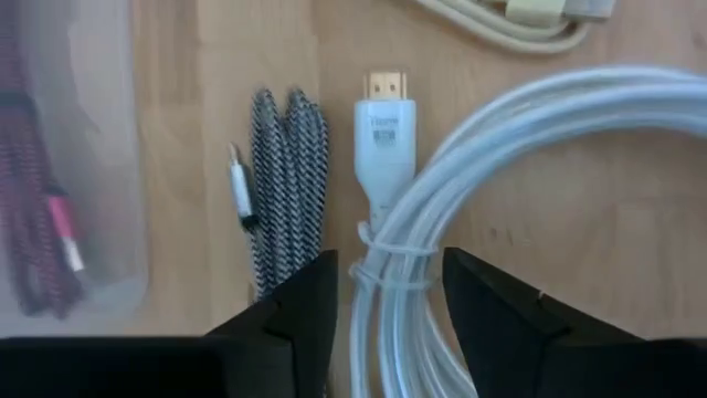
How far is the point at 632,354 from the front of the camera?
42 millimetres

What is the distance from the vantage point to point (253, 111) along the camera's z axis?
0.13m

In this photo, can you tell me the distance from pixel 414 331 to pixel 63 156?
16.0cm

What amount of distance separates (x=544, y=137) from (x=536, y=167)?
0.02 metres

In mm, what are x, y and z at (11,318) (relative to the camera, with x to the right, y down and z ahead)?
(-153, 52, 158)

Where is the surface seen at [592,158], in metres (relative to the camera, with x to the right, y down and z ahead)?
(0.075, -0.014, 0.112)

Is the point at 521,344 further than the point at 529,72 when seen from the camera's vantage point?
No

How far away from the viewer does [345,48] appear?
5.00 inches

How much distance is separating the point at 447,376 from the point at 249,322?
0.08 metres

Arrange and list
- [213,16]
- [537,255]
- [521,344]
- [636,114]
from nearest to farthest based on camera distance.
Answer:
[521,344]
[636,114]
[537,255]
[213,16]

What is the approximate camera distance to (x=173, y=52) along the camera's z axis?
14.1cm

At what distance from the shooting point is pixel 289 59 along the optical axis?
0.13 metres

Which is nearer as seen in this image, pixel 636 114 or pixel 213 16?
pixel 636 114

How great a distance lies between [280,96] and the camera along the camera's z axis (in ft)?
0.43

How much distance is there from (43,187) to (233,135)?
3.36 inches

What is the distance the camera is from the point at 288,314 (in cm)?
6.5

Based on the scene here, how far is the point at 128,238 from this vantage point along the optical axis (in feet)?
0.48

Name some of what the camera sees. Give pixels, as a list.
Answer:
- folded grey braided cable (285, 188)
- coiled white cable (520, 144)
